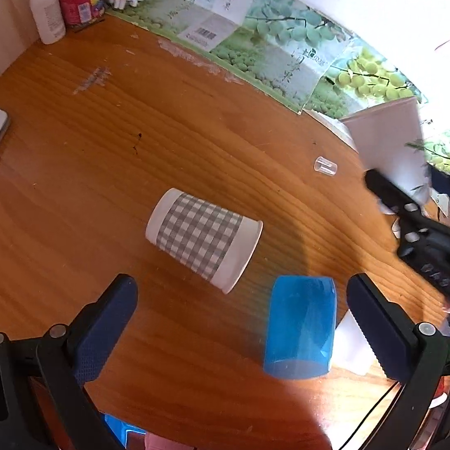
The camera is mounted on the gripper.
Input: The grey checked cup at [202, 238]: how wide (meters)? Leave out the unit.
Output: 0.06
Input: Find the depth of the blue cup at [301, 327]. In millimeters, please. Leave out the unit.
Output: 207
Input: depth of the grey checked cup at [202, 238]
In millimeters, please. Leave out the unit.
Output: 194
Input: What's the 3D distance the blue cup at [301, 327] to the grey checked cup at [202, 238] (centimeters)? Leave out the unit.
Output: 12
